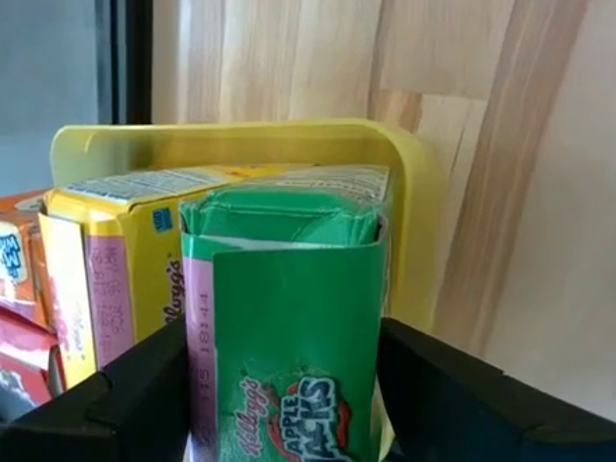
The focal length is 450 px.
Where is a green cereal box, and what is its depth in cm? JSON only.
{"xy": [285, 239], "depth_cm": 7.6}
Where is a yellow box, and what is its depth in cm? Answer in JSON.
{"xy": [111, 221], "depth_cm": 11.8}
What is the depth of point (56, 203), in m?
0.13
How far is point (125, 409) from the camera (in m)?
0.06
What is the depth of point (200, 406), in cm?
8.4
